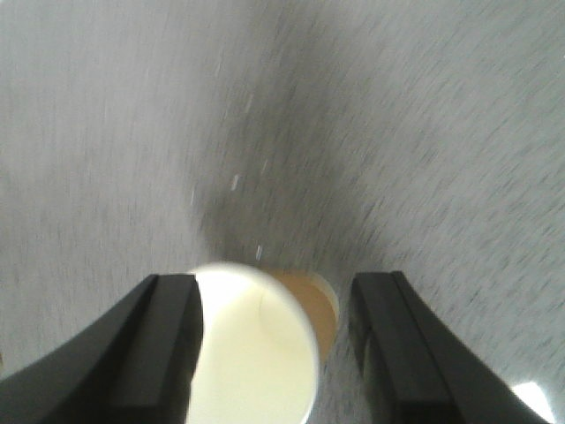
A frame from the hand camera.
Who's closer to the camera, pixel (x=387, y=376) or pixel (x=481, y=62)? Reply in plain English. Pixel (x=387, y=376) is nearer the lens.
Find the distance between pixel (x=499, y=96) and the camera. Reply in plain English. Roughly 0.298 m from the viewpoint.
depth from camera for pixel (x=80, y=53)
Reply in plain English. The camera is 0.424 m from pixel (x=80, y=53).
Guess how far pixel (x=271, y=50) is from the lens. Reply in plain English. Estimated at 0.358 m.
